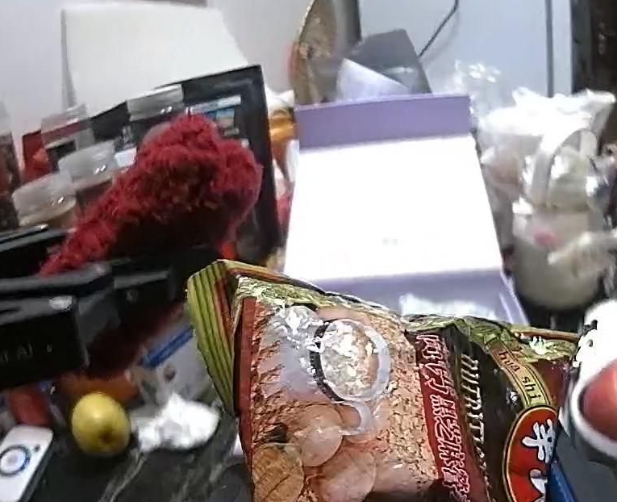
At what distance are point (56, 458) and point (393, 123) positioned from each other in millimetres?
540

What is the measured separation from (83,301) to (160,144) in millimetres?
68

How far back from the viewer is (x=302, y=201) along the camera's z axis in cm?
58.1

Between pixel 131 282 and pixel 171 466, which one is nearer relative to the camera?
pixel 131 282

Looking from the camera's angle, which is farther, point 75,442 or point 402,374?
point 75,442

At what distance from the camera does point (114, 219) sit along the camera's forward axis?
16.1 centimetres

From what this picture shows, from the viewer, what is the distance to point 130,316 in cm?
15.9

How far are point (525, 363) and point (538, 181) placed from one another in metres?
0.389

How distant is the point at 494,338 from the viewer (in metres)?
0.097

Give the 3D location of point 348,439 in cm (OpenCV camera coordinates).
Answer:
(0.6, 3.0, 7.7)

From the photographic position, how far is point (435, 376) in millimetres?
86

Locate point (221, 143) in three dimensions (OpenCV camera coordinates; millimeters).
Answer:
(-33, -39, 178)

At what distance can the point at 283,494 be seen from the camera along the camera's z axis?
0.073 metres

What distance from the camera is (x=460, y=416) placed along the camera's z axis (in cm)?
8.1

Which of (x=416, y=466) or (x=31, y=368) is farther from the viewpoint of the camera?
(x=31, y=368)

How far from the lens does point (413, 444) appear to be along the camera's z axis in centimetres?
7.6

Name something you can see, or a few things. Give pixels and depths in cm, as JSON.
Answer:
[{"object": "crinkled foil snack bag", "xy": [381, 438], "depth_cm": 7.7}, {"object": "dark marbled tabletop", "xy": [147, 487], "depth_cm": 36.4}]

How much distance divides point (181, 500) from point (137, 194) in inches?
11.10
